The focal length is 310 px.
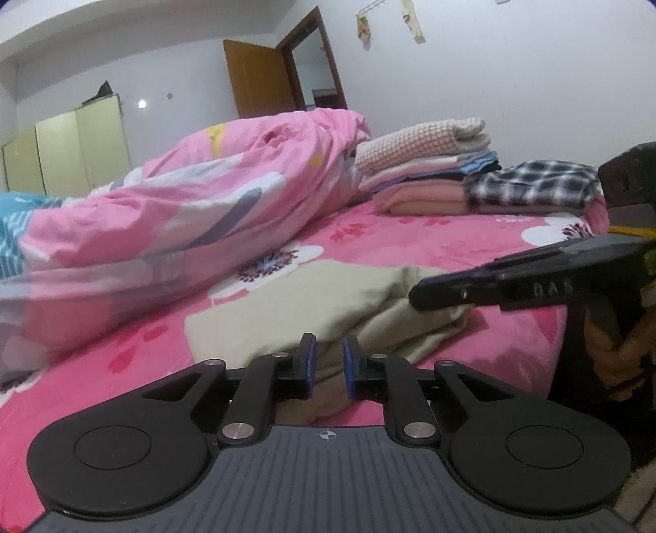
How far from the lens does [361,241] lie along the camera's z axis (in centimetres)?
61.1

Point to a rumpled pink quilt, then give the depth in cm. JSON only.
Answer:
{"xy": [176, 213], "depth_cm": 47.9}

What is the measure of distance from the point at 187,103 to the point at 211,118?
0.28m

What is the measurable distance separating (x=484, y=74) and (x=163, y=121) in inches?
98.29

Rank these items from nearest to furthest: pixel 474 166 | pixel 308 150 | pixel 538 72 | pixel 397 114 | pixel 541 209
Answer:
pixel 541 209
pixel 474 166
pixel 308 150
pixel 538 72
pixel 397 114

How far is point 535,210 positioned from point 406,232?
26.1cm

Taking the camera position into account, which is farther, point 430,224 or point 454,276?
point 430,224

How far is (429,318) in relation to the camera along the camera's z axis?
229 mm

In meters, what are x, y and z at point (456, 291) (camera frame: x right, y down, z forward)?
(0.076, 0.012, 0.172)

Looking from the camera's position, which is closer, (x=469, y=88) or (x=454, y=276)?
(x=454, y=276)

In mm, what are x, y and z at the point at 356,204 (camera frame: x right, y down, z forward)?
(88, -217, 995)

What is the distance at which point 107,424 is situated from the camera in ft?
0.17

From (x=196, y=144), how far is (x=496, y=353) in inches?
29.63

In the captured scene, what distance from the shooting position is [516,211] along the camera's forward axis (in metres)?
0.50

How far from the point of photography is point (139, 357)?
0.35 meters

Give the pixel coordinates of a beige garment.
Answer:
(312, 304)

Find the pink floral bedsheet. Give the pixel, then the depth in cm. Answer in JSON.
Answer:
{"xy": [431, 242], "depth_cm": 48.0}

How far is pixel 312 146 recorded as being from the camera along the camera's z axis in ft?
2.57

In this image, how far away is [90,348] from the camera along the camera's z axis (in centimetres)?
41.6

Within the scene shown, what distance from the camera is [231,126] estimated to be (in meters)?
0.78
